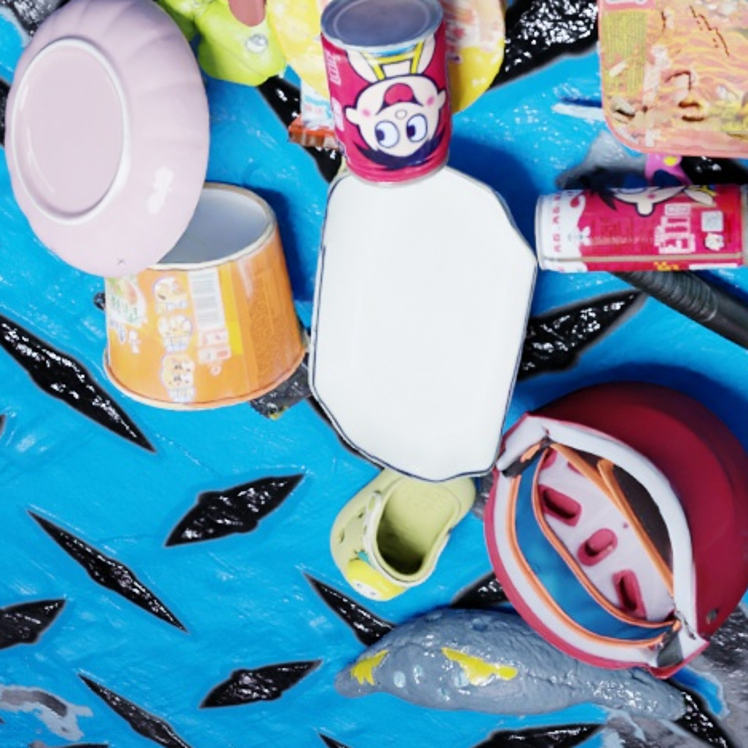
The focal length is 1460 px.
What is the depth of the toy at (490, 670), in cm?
132.1
